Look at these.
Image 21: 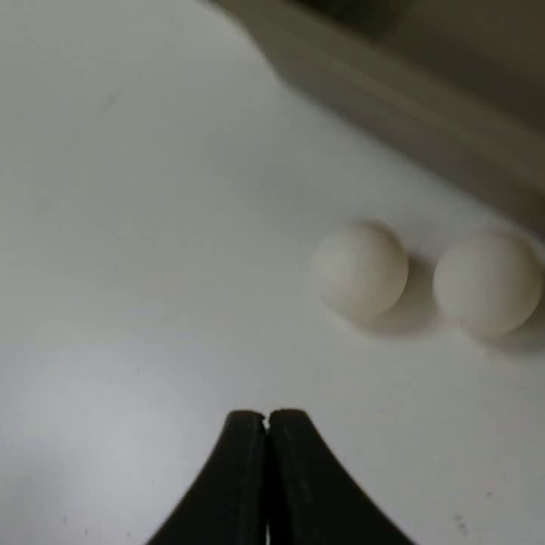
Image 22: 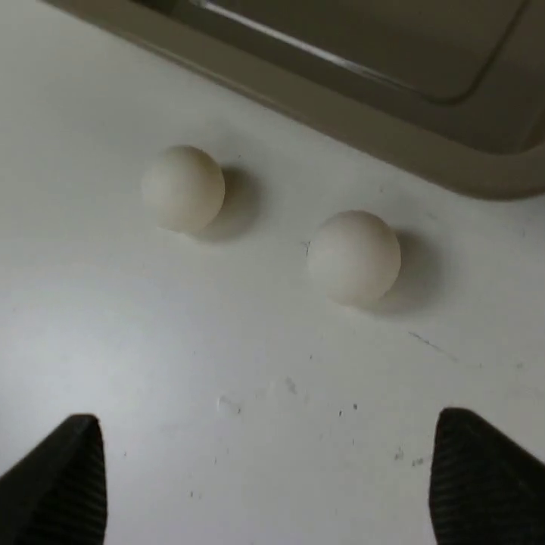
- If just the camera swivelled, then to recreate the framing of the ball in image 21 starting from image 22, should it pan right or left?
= left
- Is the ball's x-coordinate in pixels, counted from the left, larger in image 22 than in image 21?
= no
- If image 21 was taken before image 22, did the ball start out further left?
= no
